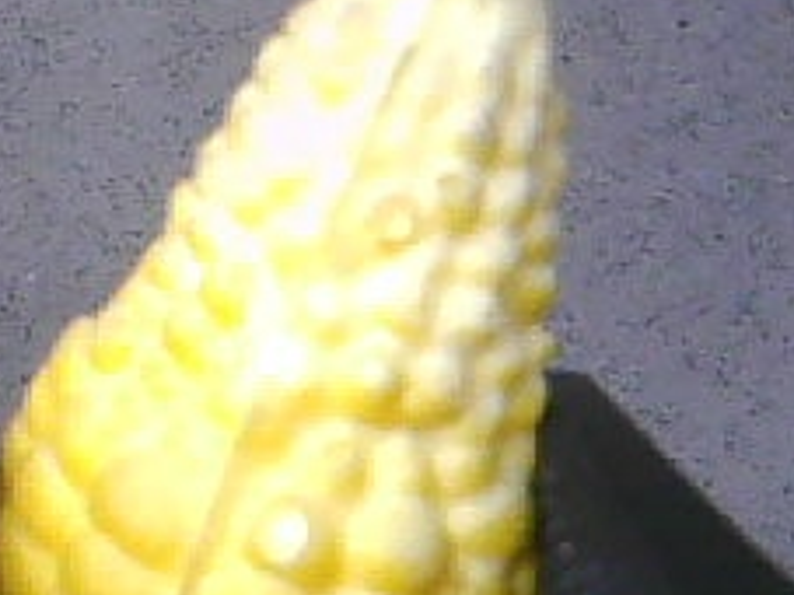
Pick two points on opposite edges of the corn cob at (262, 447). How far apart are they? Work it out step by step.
Actual span ≈ 3.3 cm
Opposite edges: (14, 420), (528, 476)
Apparent span = √((528 − 14)² + (476 − 420)²) = 517 px
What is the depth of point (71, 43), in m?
0.636
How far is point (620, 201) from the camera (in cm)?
58.4
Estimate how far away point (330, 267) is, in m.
0.103
